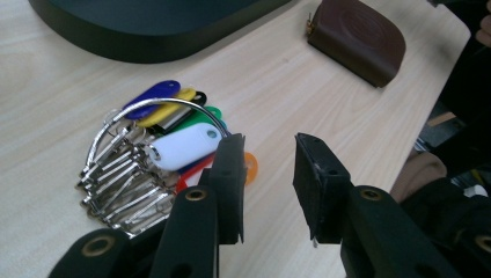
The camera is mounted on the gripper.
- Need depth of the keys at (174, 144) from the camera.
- Estimated at 14.9 cm.
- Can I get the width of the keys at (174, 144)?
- About 6.0 cm across.
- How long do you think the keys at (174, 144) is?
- I'd put the keys at (174, 144) at 9.9 cm.
